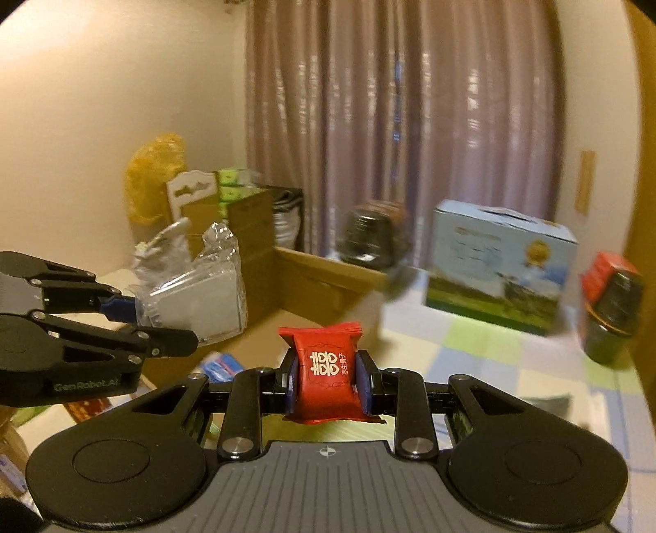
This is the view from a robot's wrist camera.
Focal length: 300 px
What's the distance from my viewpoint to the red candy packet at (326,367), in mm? 123 mm
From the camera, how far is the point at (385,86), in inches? 50.4 in
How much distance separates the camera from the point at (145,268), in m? 1.031 m
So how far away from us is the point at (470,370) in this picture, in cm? 43.0 cm
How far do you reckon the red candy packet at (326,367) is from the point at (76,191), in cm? 162.0 cm
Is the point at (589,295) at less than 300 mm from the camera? no
